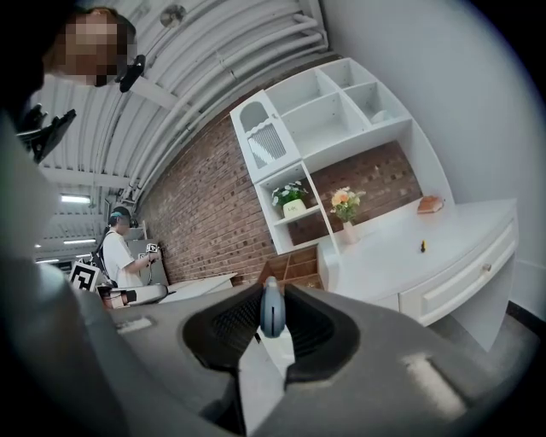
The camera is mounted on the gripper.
| point (235, 158) → point (262, 177) length (centimetres) | 66 |
| point (228, 293) → point (346, 260) length (centimetres) | 51 |
| point (187, 214) → point (181, 203) length (centimetres) | 21 |
| depth at point (266, 216) (centimetres) | 69 |
| front-most of point (346, 260), point (187, 214) | point (346, 260) |
| point (228, 293) depth (centimetres) | 8 |
